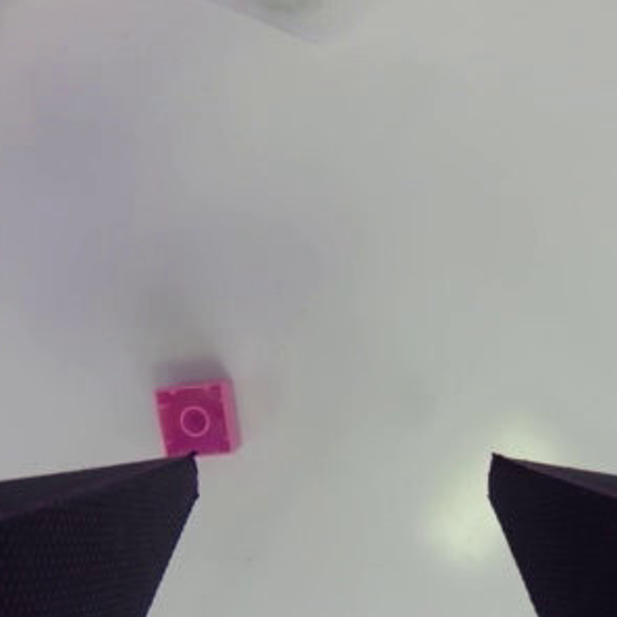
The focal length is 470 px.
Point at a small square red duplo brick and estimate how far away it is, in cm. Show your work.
Pixel: (194, 408)
Endpoints: (193, 385), (202, 453)
Size in the image = √((202 - 193)² + (453 - 385)²) = 69 px
Actual size ≈ 3.0 cm
Depth = focal length × actual size / size in the image = 470 × 3.0 / 69 = 20.4 cm
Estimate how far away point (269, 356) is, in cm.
21.5
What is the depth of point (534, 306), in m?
0.218
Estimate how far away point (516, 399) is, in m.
0.218
